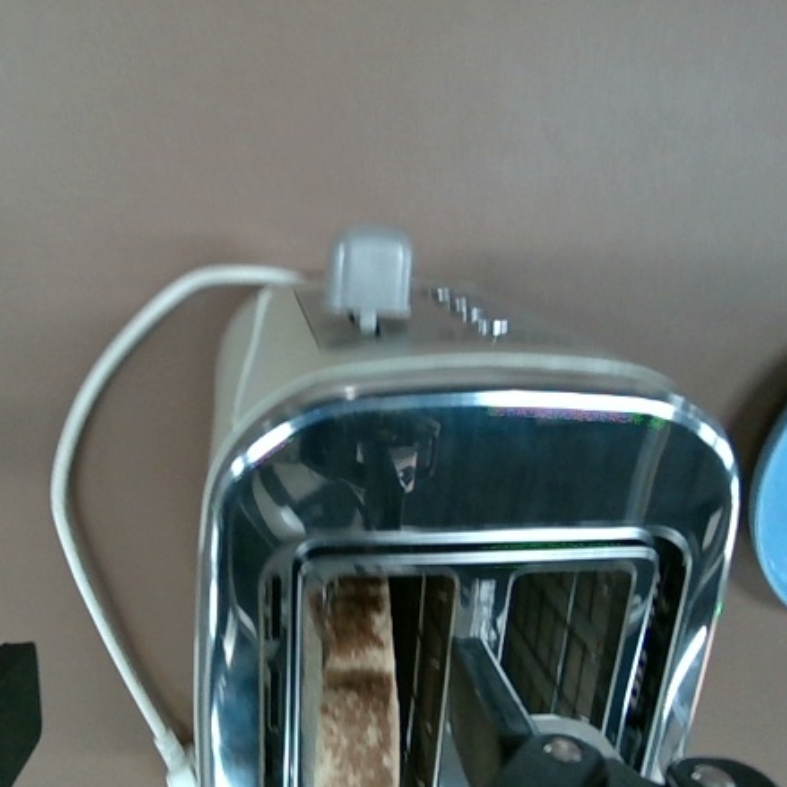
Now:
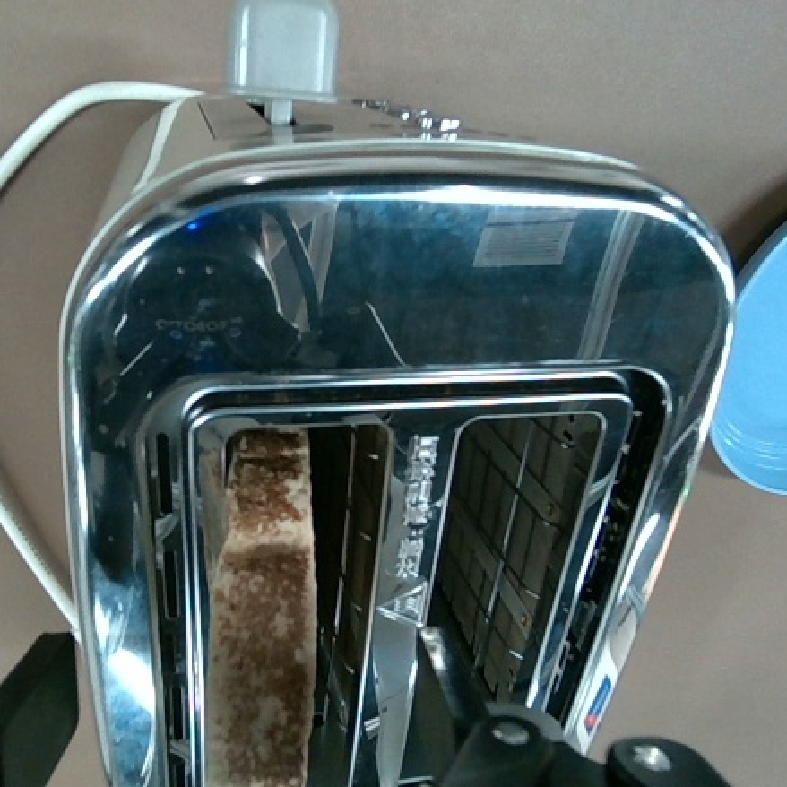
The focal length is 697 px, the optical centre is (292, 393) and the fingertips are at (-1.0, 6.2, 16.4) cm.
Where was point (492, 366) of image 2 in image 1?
[538, 527]
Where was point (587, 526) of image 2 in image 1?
[627, 659]
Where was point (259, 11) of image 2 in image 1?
[352, 248]
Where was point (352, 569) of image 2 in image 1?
[422, 692]
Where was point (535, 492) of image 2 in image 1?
[583, 627]
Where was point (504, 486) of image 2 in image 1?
[556, 622]
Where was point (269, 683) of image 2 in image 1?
[363, 783]
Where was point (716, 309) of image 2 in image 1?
[719, 484]
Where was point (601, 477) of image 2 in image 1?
[635, 618]
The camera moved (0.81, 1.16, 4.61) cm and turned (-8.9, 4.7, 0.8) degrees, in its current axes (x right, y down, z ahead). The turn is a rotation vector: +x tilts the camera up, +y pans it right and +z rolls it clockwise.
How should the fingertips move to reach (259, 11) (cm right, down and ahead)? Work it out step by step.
Same point in image 1: (352, 248)
Lens distortion: small
With the camera's turn undone = (352, 248) rotated by (8.9, -4.7, -0.8) degrees = (293, 131)
Parallax in y = 131 − 11 = 120 px
Pixels from centre = 131 − 393 = -262 px
Depth = (focal length × move down − pixels from centre × move ahead) ÷ parallax = (697 × 1.16 − (-262) × 4.61) ÷ 120 = (808.52 − (-1207.82)) ÷ 120 = 2016.34 ÷ 120 = 16.8 cm
Right of the camera = (x − centre x) × depth ÷ focal length = (259 − 292) × 16.8 ÷ 697 = -0.8 cm
Down from the camera = (y − centre y) × depth ÷ focal length = (11 − 393) × 16.8 ÷ 697 = -9.2 cm
From the fingertips = (right, down, depth) − fingertips = (-0.8, -9.2, 16.8) − (-1.0, 6.2, 16.4) = (0.2, -15.4, 0.4) cm
Would the fingertips close on that exact spot? no
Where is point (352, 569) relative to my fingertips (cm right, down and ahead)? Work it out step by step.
Same point in image 1: (422, 692)
Lens distortion: small, but the shift is too small to rely on once the turn is undone
Depth by eye ≈ 17.9 cm
Right of the camera = (x − centre x) × depth ÷ focal length = (352 − 292) × 17.9 ÷ 697 = 1.5 cm
Down from the camera = (y − centre y) × depth ÷ focal length = (569 − 393) × 17.9 ÷ 697 = 4.5 cm
From the fingertips = (right, down, depth) − fingertips = (1.5, 4.5, 17.9) − (-1.0, 6.2, 16.4) = (2.5, -1.7, 1.5) cm
Would the fingertips close on that exact spot? no
